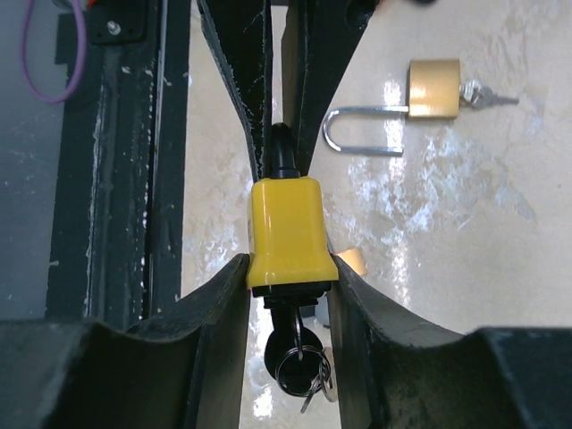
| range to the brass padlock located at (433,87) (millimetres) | 325 |
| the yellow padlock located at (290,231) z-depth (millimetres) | 110 |
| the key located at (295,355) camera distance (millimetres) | 122 |
